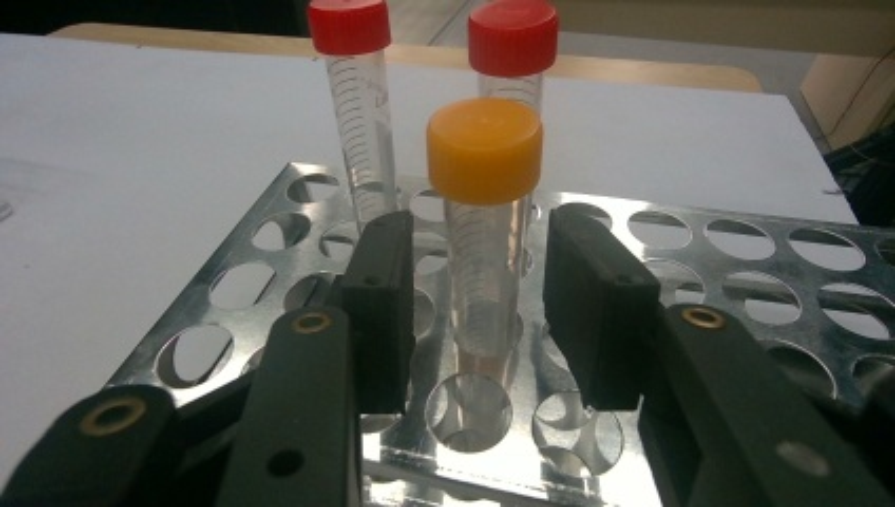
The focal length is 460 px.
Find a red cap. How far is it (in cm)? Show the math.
Pixel: (349, 22)
Endpoints: (311, 27), (389, 27)
Span in pixels = 389 - 311 = 78 px
Actual span ≈ 2.0 cm
Depth = focal length × actual span / span in pixels = 460 × 2.0 / 78 = 11.8 cm
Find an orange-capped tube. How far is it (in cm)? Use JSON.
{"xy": [482, 134], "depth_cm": 7.7}
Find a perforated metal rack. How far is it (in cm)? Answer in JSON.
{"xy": [499, 440], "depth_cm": 9.5}
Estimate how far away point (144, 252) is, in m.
0.250
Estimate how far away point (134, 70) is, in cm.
42.6
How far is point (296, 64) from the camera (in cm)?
42.2
